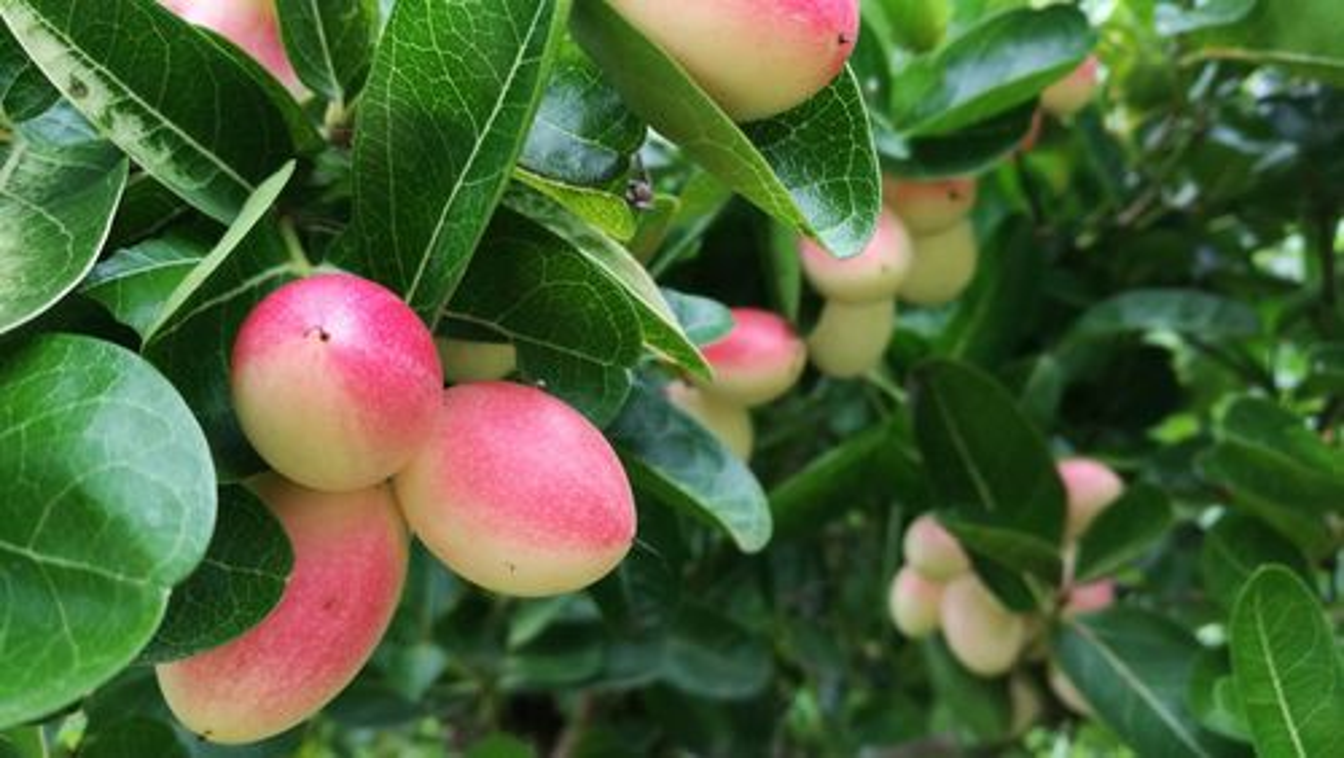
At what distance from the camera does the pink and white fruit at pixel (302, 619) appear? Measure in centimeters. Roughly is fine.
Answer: roughly 18 centimeters
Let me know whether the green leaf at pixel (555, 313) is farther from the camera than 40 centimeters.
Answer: no
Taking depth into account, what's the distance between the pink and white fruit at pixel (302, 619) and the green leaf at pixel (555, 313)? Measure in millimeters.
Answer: roughly 34 millimeters
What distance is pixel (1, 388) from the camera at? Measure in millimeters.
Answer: roughly 176 millimeters
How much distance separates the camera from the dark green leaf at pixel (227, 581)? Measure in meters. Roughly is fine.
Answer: roughly 0.18 meters
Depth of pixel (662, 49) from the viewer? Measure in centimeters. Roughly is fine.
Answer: roughly 18 centimeters
